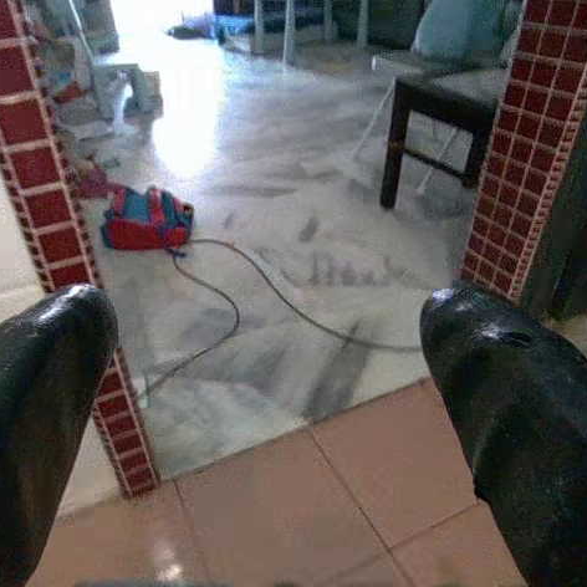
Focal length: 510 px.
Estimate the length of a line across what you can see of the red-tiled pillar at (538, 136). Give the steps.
Real size ≈ 15.2 cm
Edges: (494, 123), (573, 147)
Size in pixels = √((573 − 494)² + (147 − 123)²) = 83 px
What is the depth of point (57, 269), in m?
0.635
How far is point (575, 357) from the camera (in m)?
0.070
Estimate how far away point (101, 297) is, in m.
0.097
